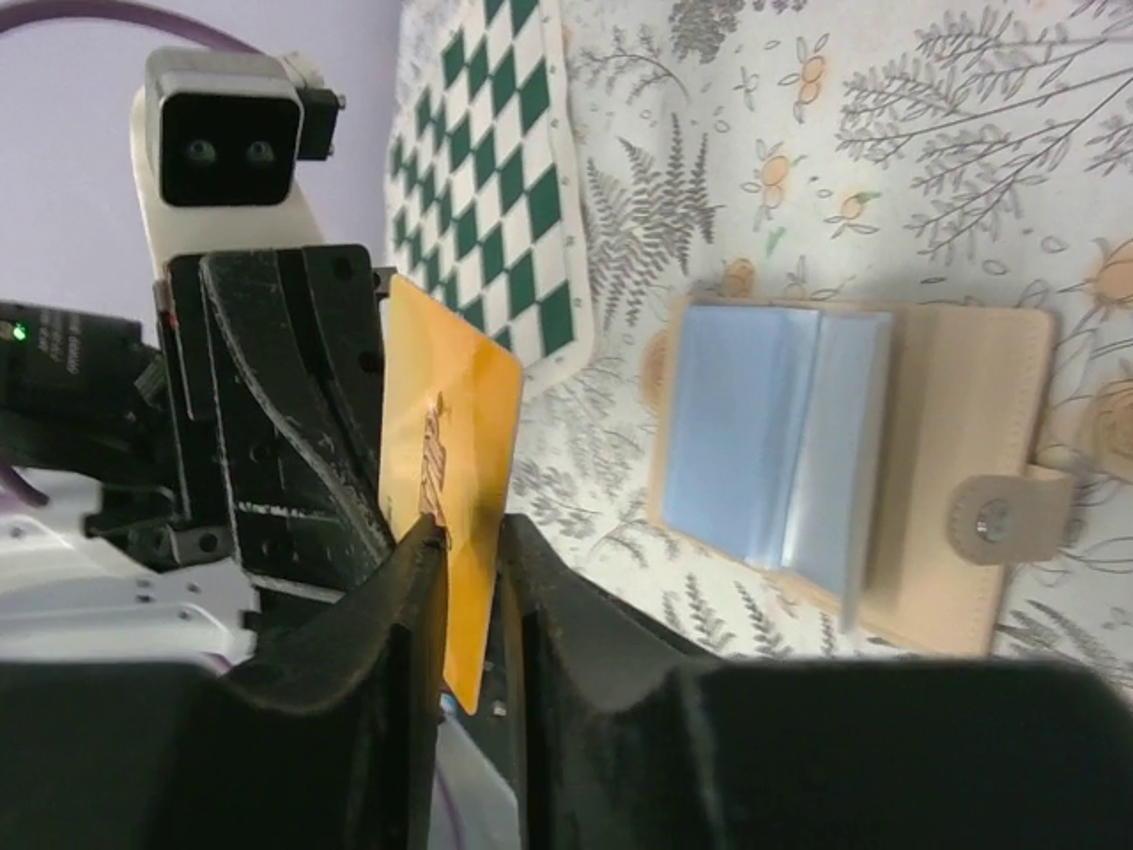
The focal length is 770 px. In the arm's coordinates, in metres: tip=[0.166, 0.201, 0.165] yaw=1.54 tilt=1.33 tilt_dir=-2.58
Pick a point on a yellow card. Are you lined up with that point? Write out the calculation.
Yellow card: at (452, 394)
Spot straight below the gripper: (1006, 511)
Offset right in the image ≈ -0.002 m
Offset up in the image ≈ 0.027 m
Image right, in the arm's axes = (cos(yaw), sin(yaw)) = (cos(1.54), sin(1.54)) = (0.031, 1.000)
Image up, in the arm's axes = (-sin(yaw), cos(yaw)) = (-1.000, 0.031)
Move = offset right × image right + offset up × image up = -0.002 × (0.031, 1.000) + 0.027 × (-1.000, 0.031) = (-0.027, -0.001) m
New position = tip + move = (0.166, 0.201) + (-0.027, -0.001) = (0.139, 0.200) m
Distance to move = √((-0.027)² + (-0.001)²) = 0.027 m
Lined up (within 0.02 m)? 0.027 ≥ 0.02, so no
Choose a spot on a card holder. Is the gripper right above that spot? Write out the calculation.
Card holder: at (969, 512)
Spot straight below the gripper: (1006, 511)
Offset right in the image ≈ 0.017 m (as if seen from straight overhead; perspective puts the point's pixel left of the landing spot)
Offset up in the image ≈ 0.002 m
Image right, in the arm's axes = (cos(yaw), sin(yaw)) = (cos(1.54), sin(1.54)) = (0.031, 1.000)
Image up, in the arm's axes = (-sin(yaw), cos(yaw)) = (-1.000, 0.031)
Move = offset right × image right + offset up × image up = 0.017 × (0.031, 1.000) + 0.002 × (-1.000, 0.031) = (-0.001, 0.017) m
New position = tip + move = (0.166, 0.201) + (-0.001, 0.017) = (0.165, 0.218) m
Distance to move = √((-0.001)² + 0.017²) = 0.017 m
Lined up (within 0.02 m)? 0.017 < 0.02, so yes
